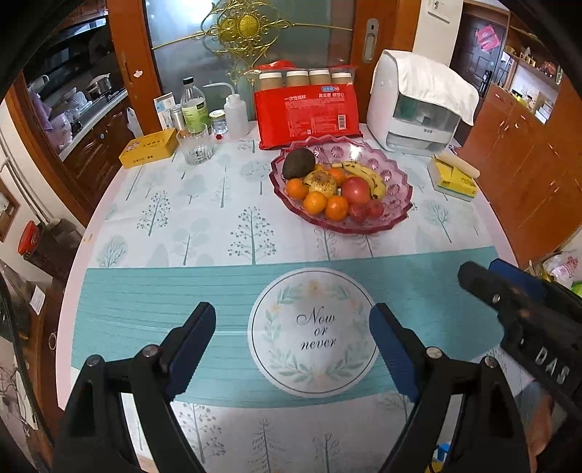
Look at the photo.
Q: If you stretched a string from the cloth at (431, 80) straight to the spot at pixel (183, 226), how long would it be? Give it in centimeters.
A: 67.1 centimeters
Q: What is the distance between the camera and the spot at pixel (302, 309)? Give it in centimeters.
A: 33.4 centimeters
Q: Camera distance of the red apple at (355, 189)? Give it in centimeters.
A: 38.6 centimeters
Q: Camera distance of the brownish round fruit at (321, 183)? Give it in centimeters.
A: 39.0 centimeters
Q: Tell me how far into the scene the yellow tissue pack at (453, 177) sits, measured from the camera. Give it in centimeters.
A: 44.1 centimeters
